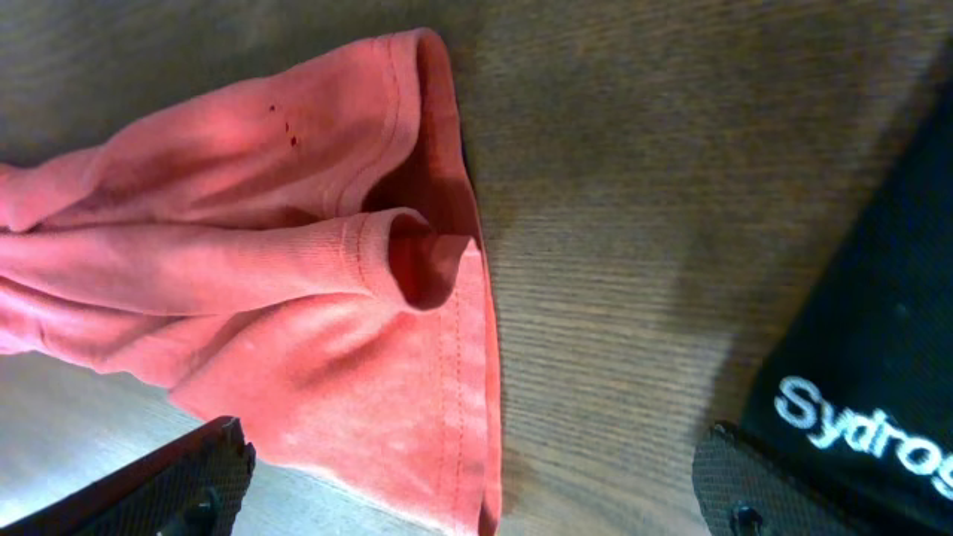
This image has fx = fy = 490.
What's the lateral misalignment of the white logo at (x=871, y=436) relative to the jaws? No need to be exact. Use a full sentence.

Laterally, the white logo at (x=871, y=436) lies away from the gripper tips by 8 cm to the right.

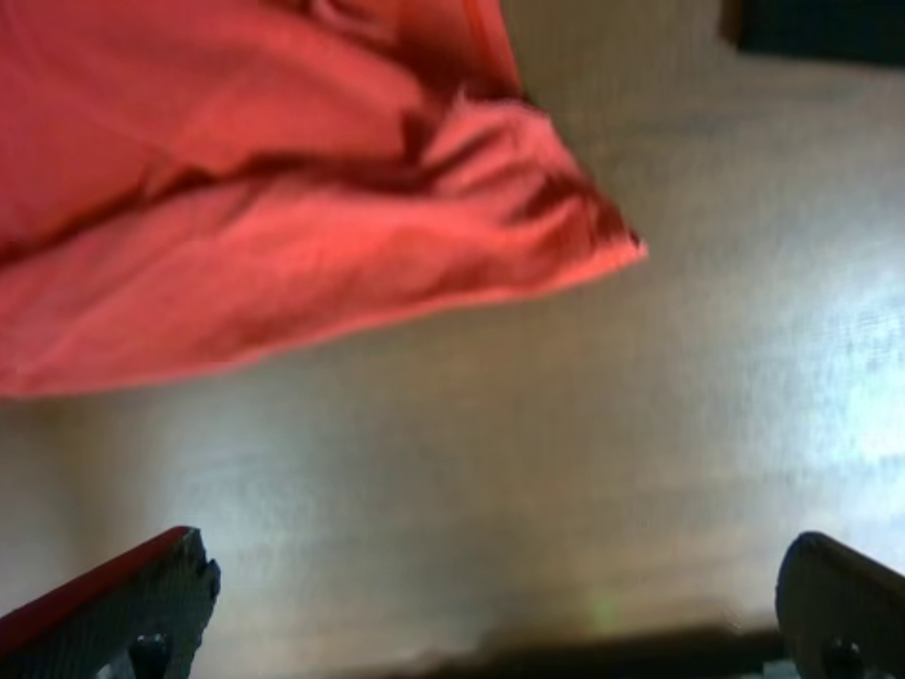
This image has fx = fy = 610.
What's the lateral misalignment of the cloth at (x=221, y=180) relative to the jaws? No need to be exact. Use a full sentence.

Laterally, the cloth at (x=221, y=180) lies away from the gripper tips by 13 cm to the left.

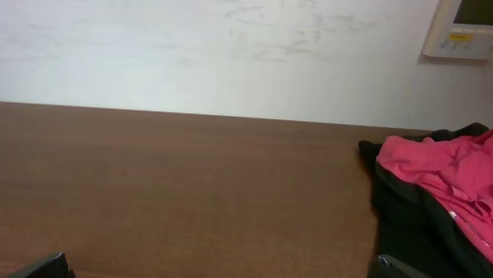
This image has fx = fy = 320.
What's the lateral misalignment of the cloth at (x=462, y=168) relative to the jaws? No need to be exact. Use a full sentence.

Laterally, the cloth at (x=462, y=168) lies away from the gripper tips by 29 cm to the right.

